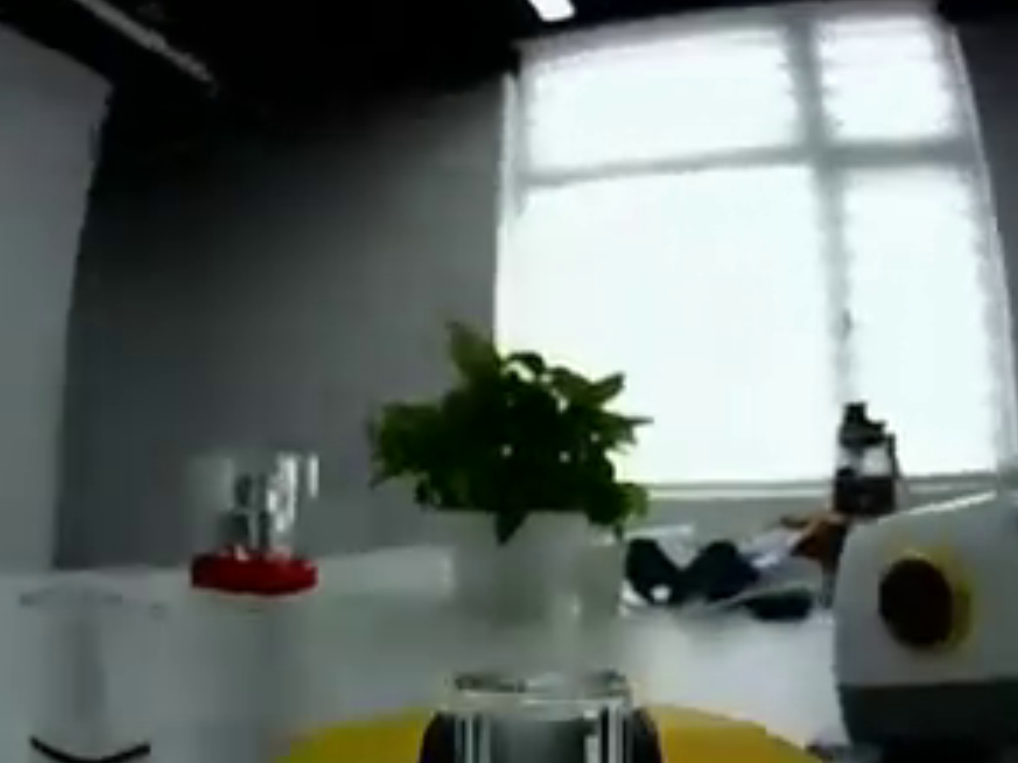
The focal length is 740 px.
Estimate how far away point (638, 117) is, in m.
2.61
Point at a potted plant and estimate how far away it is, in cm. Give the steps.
Pixel: (512, 449)
Edges: (370, 438), (630, 521)
Size in pixels = sqrt((630 - 370)^2 + (521 - 438)^2) = 273 px
Actual size: about 37.7 cm
Distance from the camera = focal length * actual size / size in pixels = 740 * 37.7 / 273 = 102.2 cm
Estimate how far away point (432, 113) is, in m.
2.87
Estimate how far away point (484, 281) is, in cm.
265.8
